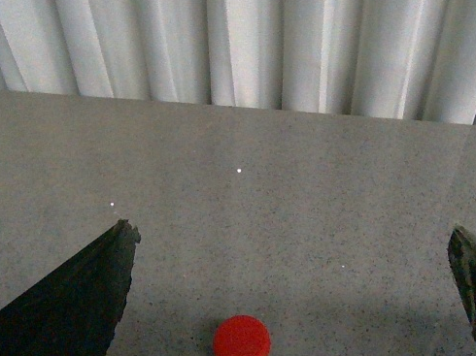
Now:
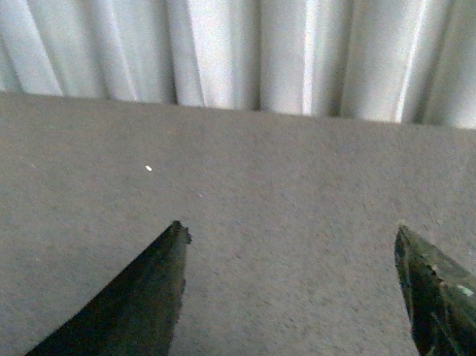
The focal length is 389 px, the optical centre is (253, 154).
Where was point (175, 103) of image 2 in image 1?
[209, 103]
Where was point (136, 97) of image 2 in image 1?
[176, 98]
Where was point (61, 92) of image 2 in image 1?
[113, 95]
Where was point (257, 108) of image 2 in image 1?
[280, 107]
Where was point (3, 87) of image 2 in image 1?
[63, 91]
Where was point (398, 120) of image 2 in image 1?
[401, 117]
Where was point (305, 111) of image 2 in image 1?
[321, 109]
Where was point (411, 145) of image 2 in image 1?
[412, 136]
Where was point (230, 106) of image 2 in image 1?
[257, 105]
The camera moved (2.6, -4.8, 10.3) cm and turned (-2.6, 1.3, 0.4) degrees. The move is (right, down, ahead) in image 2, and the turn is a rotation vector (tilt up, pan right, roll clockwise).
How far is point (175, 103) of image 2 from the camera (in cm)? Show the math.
Same point in image 1: (209, 103)
Lens distortion: small
Corrected for the turn = (209, 103) rotated by (2.6, -1.3, -0.4) degrees = (199, 85)
Shift in x = 199 − 175 = 24 px
Pixels from centre = 199 − 253 = -54 px
Depth = (focal length × move right − pixels from centre × move ahead) / shift = (389 × 2.6 − (-54) × 10.3) / 24 = (1011.4 − (-556.2)) / 24 = 1567.6 / 24 = 65.3 cm
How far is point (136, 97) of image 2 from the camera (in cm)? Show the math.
Same point in image 1: (176, 98)
Lens distortion: small
Corrected for the turn = (176, 98) rotated by (2.6, -1.3, -0.4) degrees = (166, 80)
Shift in x = 166 − 136 = 30 px
Pixels from centre = 166 − 253 = -87 px
Depth = (focal length × move right − pixels from centre × move ahead) / shift = (389 × 2.6 − (-87) × 10.3) / 30 = (1011.4 − (-896.1)) / 30 = 1907.5 / 30 = 63.6 cm
